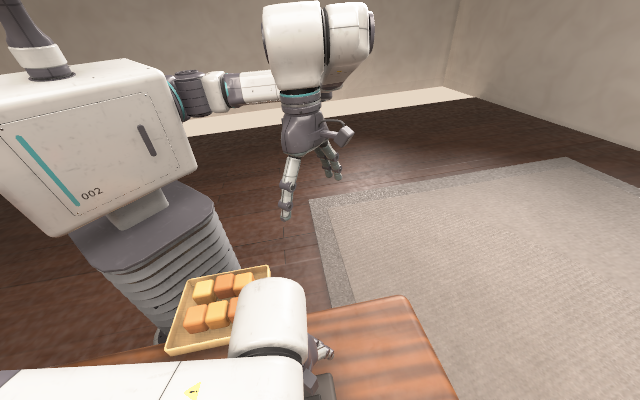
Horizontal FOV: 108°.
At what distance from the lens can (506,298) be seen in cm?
130.0

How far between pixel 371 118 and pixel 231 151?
2290 mm

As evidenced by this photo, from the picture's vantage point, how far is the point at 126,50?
3.98m

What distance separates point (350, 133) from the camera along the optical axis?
330 millimetres

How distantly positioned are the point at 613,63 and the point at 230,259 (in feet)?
13.71

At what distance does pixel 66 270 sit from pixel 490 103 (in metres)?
5.75

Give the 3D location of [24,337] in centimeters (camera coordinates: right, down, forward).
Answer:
(-173.0, 80.5, 137.5)

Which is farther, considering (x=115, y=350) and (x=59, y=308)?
(x=59, y=308)

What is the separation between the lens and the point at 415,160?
2.66m

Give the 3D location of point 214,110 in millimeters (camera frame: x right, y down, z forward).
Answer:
(-298, -253, 664)

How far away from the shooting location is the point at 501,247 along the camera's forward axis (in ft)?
5.17

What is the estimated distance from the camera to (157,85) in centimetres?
53.3

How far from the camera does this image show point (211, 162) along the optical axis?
10.062 feet

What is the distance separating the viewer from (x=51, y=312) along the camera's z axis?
1492 mm

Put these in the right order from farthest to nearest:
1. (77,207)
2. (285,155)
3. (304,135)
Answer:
(285,155), (77,207), (304,135)

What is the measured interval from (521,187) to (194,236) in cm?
256.6

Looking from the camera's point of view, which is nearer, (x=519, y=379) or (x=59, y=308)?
(x=519, y=379)

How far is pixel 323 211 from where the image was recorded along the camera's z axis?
80.49 inches

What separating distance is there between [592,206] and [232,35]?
518.5cm

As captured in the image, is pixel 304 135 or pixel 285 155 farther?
pixel 285 155

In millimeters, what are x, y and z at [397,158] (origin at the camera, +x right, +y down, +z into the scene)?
(901, -483, 2732)

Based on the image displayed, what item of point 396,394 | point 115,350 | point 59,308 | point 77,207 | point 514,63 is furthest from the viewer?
point 514,63

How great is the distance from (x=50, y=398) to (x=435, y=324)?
4.647 feet
